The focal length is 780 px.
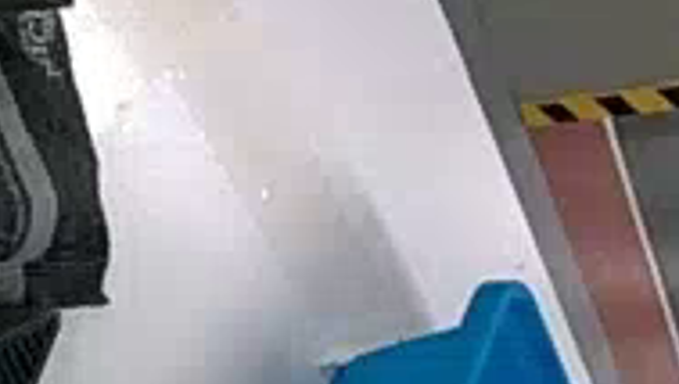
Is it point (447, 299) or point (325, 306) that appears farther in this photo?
point (447, 299)

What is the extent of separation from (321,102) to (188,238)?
96 mm

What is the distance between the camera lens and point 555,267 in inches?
107.29

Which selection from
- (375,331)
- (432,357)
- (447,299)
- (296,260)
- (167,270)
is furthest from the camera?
(447,299)

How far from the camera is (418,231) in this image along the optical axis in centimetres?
38.5

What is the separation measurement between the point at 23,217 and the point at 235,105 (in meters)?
0.112

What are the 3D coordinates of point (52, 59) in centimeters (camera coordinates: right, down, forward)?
(-7.0, -3.3, 18.7)

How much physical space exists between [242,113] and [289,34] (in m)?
0.047

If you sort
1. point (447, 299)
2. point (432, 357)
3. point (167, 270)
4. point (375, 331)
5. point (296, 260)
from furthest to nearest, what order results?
point (447, 299), point (375, 331), point (296, 260), point (432, 357), point (167, 270)

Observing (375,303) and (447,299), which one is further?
(447,299)

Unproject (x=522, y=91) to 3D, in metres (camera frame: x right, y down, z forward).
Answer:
(0.589, -0.326, 2.512)

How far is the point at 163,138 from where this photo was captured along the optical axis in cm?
25.3

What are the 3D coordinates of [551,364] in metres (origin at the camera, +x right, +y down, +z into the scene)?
(0.084, 0.068, 0.312)

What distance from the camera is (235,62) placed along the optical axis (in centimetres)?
28.3

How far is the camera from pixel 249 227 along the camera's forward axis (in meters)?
0.284

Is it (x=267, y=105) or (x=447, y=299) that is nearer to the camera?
(x=267, y=105)

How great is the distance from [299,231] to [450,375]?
84 mm

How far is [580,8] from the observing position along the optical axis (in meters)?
2.283

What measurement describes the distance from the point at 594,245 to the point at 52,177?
3.139 meters

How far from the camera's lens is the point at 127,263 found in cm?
23.8

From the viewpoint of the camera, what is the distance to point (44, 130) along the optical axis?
0.613ft

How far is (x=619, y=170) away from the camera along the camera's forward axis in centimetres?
352.3

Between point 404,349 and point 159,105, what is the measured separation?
0.419 ft
